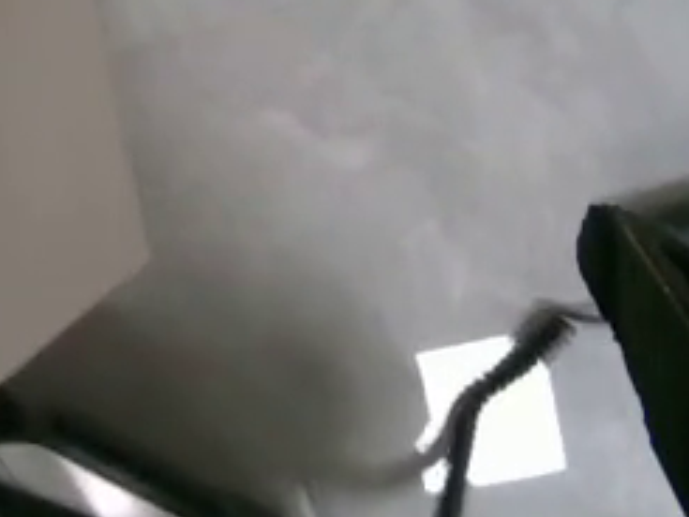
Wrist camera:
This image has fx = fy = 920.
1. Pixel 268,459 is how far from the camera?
about 76.6 centimeters
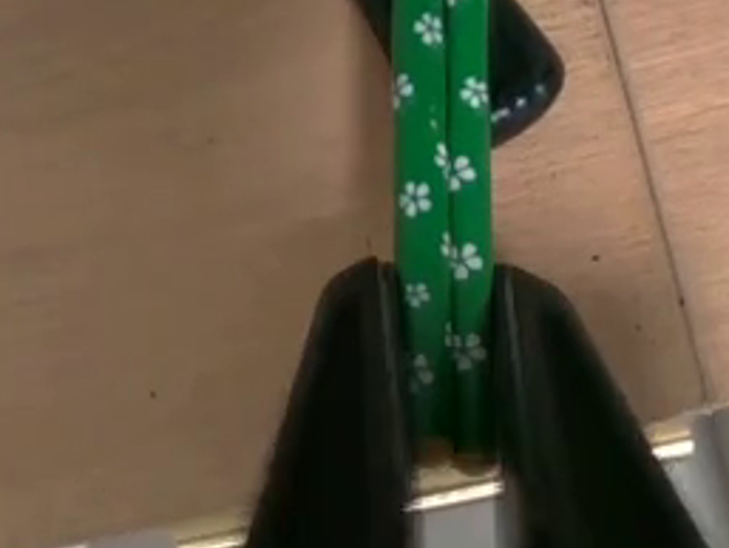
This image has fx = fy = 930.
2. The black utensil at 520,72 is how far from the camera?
about 12.9 centimeters
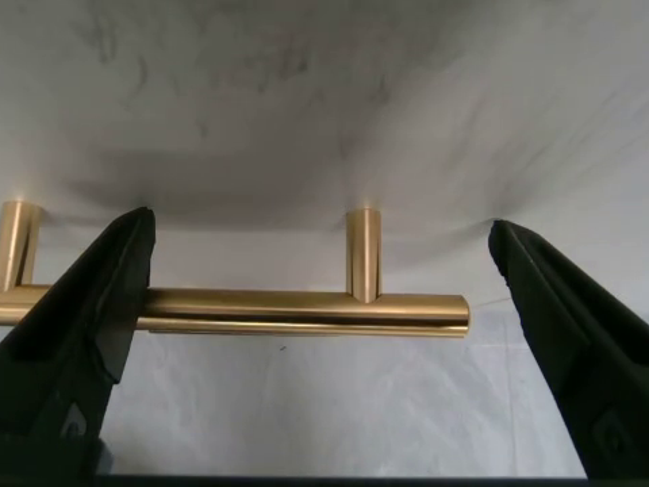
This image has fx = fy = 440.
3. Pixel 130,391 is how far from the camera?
about 46.8 centimeters
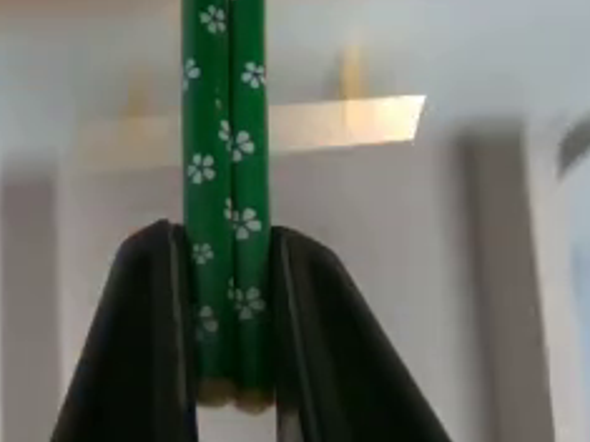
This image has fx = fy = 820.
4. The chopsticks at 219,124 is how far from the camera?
about 12.5 centimeters
